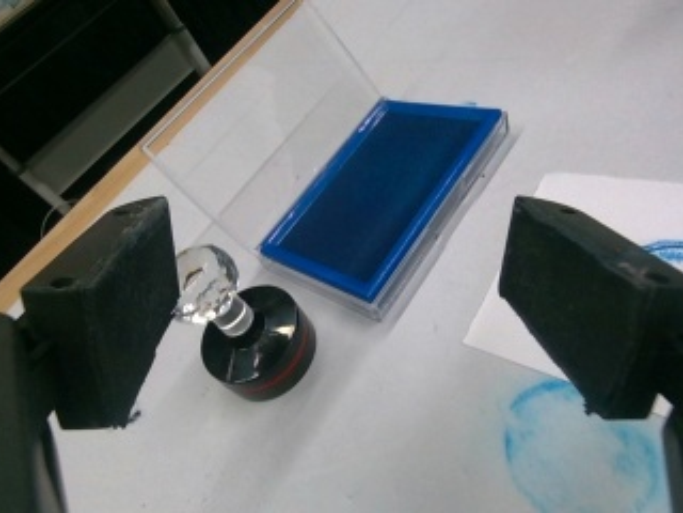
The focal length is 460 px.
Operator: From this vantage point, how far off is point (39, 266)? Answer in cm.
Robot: 41.5 centimetres
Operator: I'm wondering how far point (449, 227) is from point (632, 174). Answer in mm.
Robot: 86 millimetres
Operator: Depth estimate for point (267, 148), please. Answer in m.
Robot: 0.287 metres
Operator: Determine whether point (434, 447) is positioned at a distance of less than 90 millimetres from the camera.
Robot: nope
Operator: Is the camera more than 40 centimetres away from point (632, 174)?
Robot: nope
